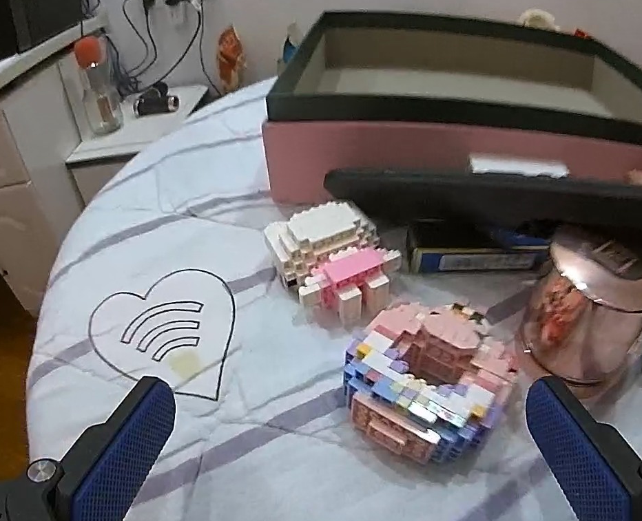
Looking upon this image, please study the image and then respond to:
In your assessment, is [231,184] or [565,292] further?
[231,184]

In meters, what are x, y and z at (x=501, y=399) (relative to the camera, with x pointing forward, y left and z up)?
(0.114, -0.054, -0.042)

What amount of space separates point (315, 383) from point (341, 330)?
0.025m

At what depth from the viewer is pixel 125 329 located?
0.161 meters

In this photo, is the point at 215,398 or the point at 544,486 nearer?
the point at 544,486

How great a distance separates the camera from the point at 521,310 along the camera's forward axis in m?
0.161

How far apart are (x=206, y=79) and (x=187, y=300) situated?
1.178 meters

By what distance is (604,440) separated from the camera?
0.225 feet

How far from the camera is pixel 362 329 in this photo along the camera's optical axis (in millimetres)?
158

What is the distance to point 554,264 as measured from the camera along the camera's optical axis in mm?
119

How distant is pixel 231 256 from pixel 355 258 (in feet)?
0.202

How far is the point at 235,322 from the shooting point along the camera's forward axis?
6.39 inches

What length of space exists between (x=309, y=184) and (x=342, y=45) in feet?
0.751

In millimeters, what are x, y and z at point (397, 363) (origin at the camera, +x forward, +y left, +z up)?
(123, -23, -31)

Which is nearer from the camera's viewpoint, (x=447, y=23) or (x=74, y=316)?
(x=74, y=316)

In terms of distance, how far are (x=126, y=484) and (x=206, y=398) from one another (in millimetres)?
59

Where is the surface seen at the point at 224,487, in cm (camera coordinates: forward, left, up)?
(11.4, 3.0, -6.9)

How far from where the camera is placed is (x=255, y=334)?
0.158 metres

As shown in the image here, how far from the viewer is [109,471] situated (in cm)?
7.3

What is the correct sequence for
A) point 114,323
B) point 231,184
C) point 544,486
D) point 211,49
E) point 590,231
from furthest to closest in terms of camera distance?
point 211,49 > point 231,184 > point 114,323 > point 590,231 > point 544,486

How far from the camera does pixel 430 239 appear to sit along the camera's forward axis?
17.7 centimetres

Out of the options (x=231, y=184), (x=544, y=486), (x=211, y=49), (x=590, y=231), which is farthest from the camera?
(x=211, y=49)

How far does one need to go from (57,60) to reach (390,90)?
953 mm
